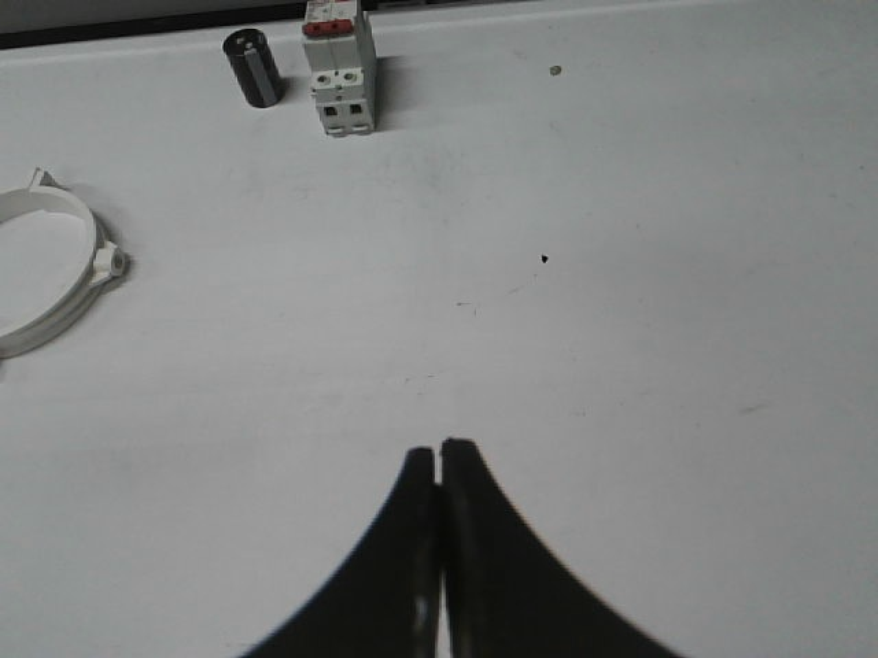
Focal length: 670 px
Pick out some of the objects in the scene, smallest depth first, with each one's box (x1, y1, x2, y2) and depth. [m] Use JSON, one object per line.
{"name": "white plastic ring", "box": [0, 169, 128, 358], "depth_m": 0.417}
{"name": "gray circuit breaker", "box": [302, 0, 376, 137], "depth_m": 0.431}
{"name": "black cylinder", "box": [224, 29, 284, 108], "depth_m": 0.462}

